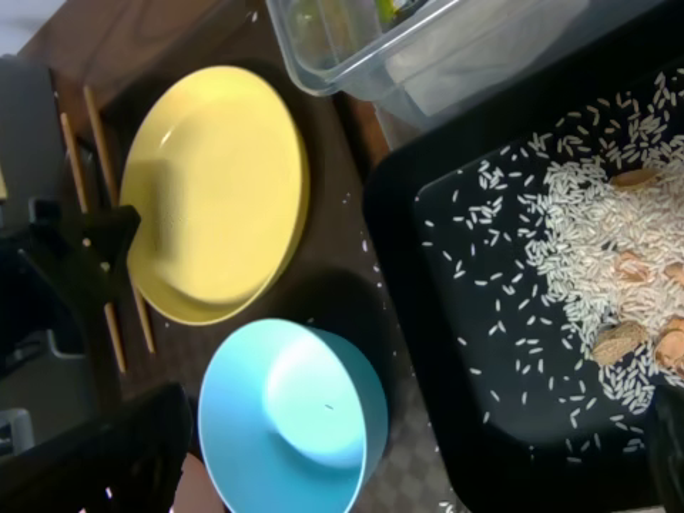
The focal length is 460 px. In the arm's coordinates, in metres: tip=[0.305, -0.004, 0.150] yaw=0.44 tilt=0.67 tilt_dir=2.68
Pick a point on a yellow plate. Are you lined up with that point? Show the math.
Yellow plate: pixel (214, 184)
Where the gripper would land if lowered straight down: (550, 346)
Offset right in the image ≈ -0.240 m
Offset up in the image ≈ 0.106 m
Image right, in the arm's axes = (cos(yaw), sin(yaw)) = (cos(0.44), sin(0.44)) = (0.905, 0.426)
Image up, in the arm's axes = (-sin(yaw), cos(yaw)) = (-0.426, 0.905)
Move = offset right × image right + offset up × image up = -0.240 × (0.905, 0.426) + 0.106 × (-0.426, 0.905) = (-0.262, -0.006) m
Goal = tip + move = (0.305, -0.004) + (-0.262, -0.006) = (0.043, -0.010) m
Length of the move = √((-0.262)² + (-0.006)²) = 0.262 m
Lined up (within 0.02 m)? 0.262 ≥ 0.02, so no
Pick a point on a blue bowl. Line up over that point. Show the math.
Blue bowl: pixel (294, 406)
Where the gripper would land if lowered straight down: (550, 346)
Offset right in the image ≈ -0.161 m
Offset up in the image ≈ -0.047 m
Image right, in the arm's axes = (cos(yaw), sin(yaw)) = (cos(0.44), sin(0.44)) = (0.905, 0.426)
Image up, in the arm's axes = (-sin(yaw), cos(yaw)) = (-0.426, 0.905)
Move = offset right × image right + offset up × image up = -0.161 × (0.905, 0.426) + (-0.047) × (-0.426, 0.905) = (-0.126, -0.111) m
Goal = tip + move = (0.305, -0.004) + (-0.126, -0.111) = (0.179, -0.115) m
Length of the move = √((-0.126)² + (-0.111)²) = 0.168 m
Lined up before moving (within 0.02 m)? 0.168 ≥ 0.02, so no
